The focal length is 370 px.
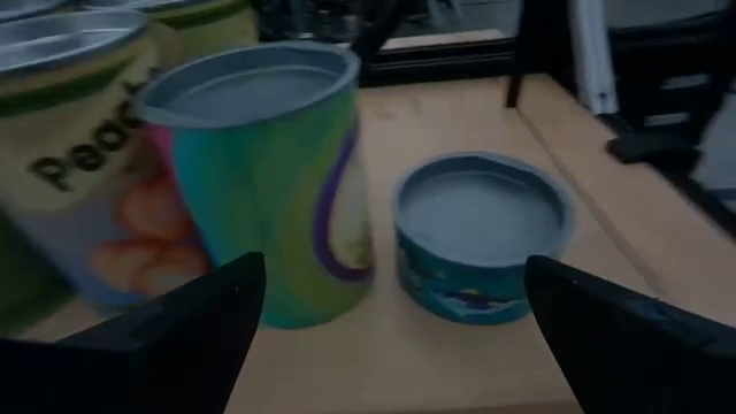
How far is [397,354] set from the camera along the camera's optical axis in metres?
0.130

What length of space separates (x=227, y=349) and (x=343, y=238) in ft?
0.174

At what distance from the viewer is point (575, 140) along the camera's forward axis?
307 mm

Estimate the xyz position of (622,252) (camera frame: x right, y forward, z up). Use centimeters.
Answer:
(10.6, 15.5, -1.8)

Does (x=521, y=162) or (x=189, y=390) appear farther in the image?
(x=521, y=162)

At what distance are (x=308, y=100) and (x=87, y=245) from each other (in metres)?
0.091

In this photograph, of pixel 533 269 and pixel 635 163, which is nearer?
pixel 533 269

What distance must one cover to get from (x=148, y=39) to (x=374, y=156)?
13.7cm

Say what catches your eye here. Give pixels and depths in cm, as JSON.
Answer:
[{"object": "taller can", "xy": [270, 183], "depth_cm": 10.0}, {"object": "short teal can", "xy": [483, 235], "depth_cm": 12.8}]

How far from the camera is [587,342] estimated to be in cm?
8.4

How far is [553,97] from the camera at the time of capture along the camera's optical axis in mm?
374

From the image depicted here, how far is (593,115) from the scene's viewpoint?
0.338m

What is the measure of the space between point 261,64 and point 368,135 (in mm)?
125

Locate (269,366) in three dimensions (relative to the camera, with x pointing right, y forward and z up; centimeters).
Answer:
(-3.6, 13.1, -5.5)

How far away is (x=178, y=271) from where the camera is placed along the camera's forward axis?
0.141m

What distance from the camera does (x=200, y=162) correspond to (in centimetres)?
9.6

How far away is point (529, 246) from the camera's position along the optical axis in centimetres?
12.3

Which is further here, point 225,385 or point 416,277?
point 416,277
